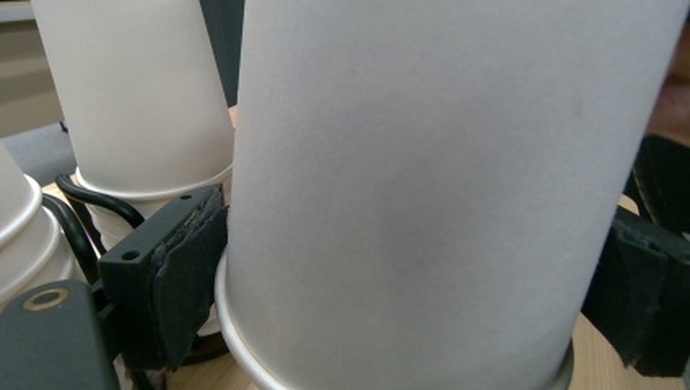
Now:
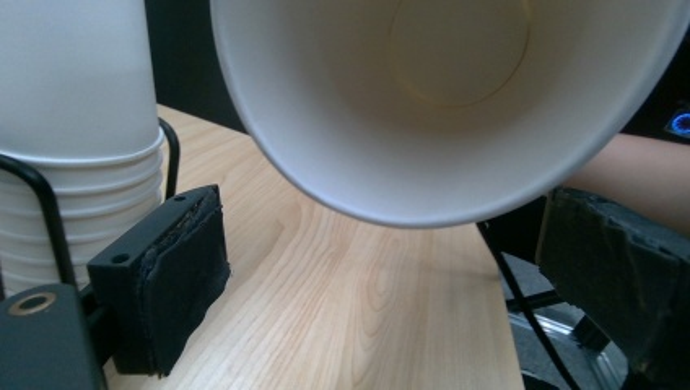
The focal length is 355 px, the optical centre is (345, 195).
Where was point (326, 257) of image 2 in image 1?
hidden
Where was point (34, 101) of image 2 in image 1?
[120, 144]
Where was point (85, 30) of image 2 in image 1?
[149, 71]
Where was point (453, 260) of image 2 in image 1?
hidden
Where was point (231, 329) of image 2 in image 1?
hidden
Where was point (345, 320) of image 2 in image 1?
hidden
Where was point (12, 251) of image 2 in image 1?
hidden
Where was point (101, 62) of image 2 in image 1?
[168, 98]
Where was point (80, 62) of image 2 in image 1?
[149, 102]
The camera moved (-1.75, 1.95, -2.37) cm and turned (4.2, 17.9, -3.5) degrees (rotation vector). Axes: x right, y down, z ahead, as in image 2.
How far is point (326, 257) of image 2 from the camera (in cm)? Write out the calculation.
Match in image 1: hidden, so can't triangulate
Estimated depth ~ 35.2 cm
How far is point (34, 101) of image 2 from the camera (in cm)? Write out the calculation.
Match in image 1: (120, 144)
Lens distortion: small
Corrected for the turn = (120, 144) rotated by (-4.2, -17.9, 3.5) degrees = (-73, 137)
Disparity in x = -73 - 34 = -107 px
Pixels from centre = -73 - 345 = -418 px
Depth = (focal length * move right - pixels from centre * move ahead) / disparity = (355 * (-1.75) - (-418) * (-2.37)) / (-107) = (-621.25 - 990.66) / (-107) = -1611.91 / (-107) = 15.1 cm
